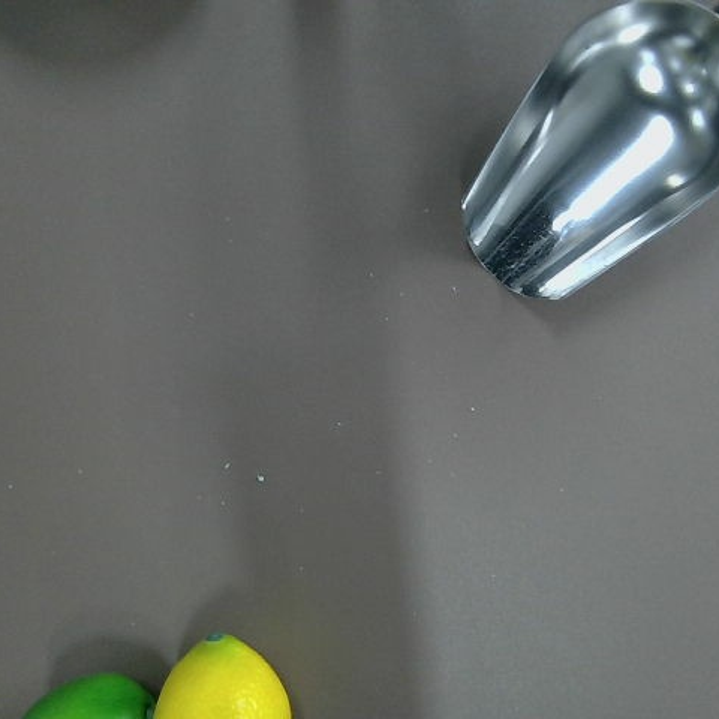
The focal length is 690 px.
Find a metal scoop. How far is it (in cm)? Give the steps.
Pixel: (635, 123)
Endpoints: (543, 71), (709, 195)
Size in pixels = sqrt((709 - 543)^2 + (195 - 71)^2) = 207 px
Real size ≈ 9.5 cm
Distance from the camera = focal length * real size / size in pixels = 690 * 9.5 / 207 = 31.7 cm
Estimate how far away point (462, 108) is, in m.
0.357
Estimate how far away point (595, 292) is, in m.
0.353
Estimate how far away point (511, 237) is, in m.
0.341
